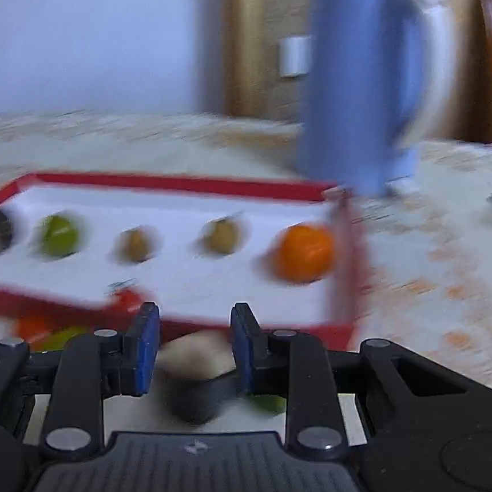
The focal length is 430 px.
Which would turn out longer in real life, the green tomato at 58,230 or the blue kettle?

The blue kettle

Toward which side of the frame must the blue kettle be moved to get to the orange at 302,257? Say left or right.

Left

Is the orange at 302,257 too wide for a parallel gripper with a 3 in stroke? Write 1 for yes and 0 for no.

0

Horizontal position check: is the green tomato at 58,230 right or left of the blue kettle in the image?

Left

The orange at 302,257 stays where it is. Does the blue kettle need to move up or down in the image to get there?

Down

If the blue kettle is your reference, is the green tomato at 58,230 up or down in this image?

Down

